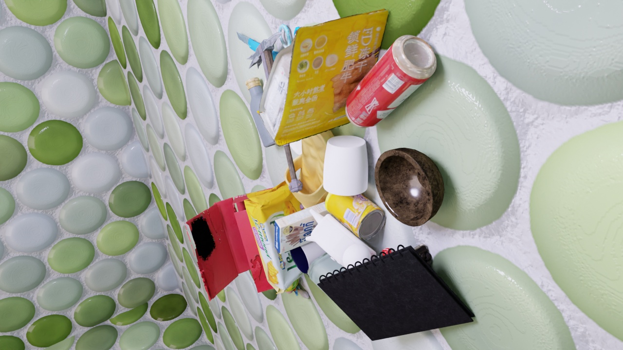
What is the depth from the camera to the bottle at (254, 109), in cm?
105.6
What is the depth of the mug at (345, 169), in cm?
81.7
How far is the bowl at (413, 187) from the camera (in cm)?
67.8
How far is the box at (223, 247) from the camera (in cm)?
114.1
